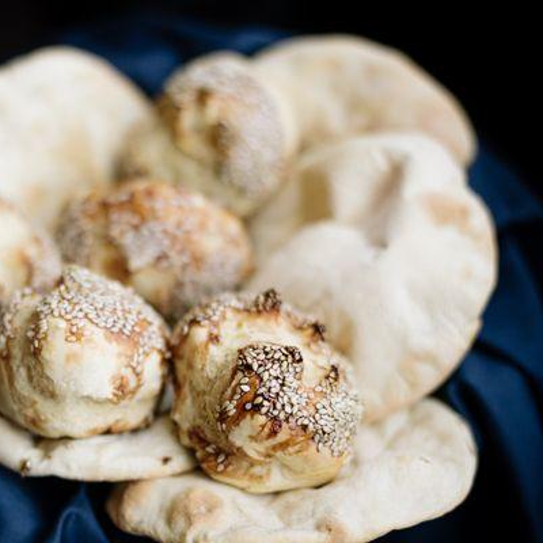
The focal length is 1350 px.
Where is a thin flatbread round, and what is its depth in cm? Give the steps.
Position in the image: (382, 259)
Edge pixels: (335, 145), (433, 387)
Size in pixels = sqrt((433 - 335)^2 + (387 - 145)^2) = 261 px
Physical size: about 12.0 cm
Distance from the camera = focal length * physical size / size in pixels = 1350 * 12.0 / 261 = 62.1 cm
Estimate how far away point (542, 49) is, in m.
0.798
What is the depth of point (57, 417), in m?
0.561
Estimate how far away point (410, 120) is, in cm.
70.7
